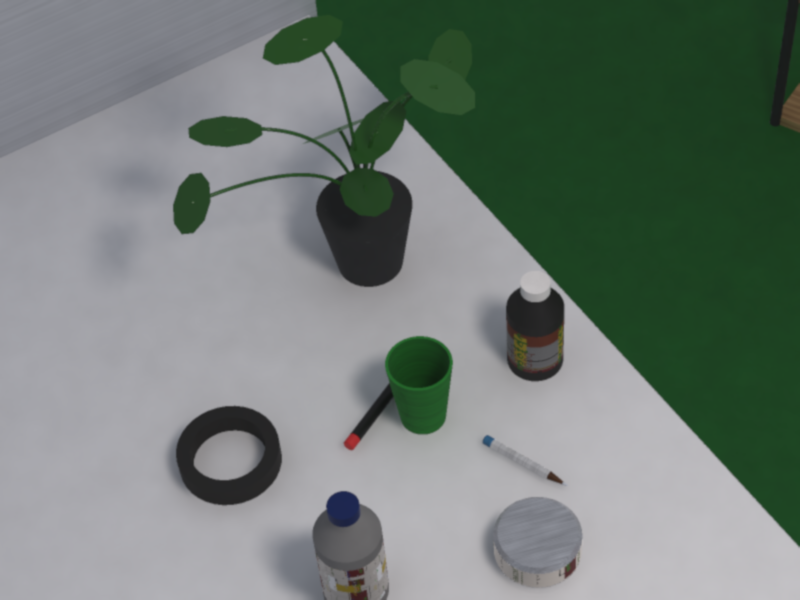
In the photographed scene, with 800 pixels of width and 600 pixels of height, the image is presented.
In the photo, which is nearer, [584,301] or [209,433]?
[209,433]

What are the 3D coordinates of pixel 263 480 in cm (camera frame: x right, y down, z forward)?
(-13.6, 18.0, 173.6)

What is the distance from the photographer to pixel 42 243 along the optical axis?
1977mm

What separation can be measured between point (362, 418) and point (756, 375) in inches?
39.79

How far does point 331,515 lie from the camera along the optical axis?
1.551 m

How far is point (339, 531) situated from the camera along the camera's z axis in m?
1.563

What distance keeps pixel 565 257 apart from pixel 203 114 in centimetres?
86.8

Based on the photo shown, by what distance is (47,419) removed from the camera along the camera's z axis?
182.2 cm

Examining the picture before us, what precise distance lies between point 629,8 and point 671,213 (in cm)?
49.7

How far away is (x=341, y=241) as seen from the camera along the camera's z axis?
1835mm

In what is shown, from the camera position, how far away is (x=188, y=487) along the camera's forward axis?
1.751m

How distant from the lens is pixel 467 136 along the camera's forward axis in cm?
296.4

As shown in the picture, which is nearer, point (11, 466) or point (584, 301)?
point (11, 466)

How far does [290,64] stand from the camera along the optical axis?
7.013 feet

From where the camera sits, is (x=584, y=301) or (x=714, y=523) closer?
(x=714, y=523)

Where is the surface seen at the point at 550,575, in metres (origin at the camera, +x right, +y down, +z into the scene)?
(0.142, 0.260, 1.642)

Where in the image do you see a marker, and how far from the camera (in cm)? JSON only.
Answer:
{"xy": [369, 418], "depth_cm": 178.3}

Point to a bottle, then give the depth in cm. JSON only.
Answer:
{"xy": [350, 550], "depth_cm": 156.9}

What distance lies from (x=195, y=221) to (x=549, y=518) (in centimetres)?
44.9
